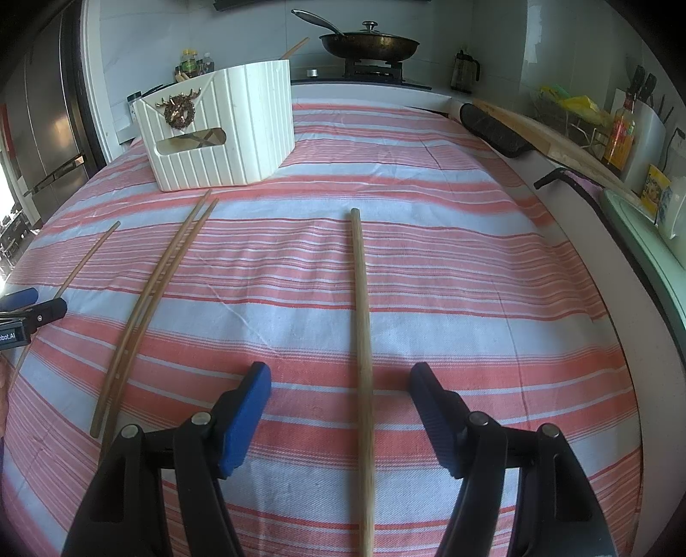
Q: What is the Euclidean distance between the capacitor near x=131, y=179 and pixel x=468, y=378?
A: I can't find the capacitor in this picture.
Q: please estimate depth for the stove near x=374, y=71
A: 58.6 cm
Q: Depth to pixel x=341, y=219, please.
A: 19.7 cm
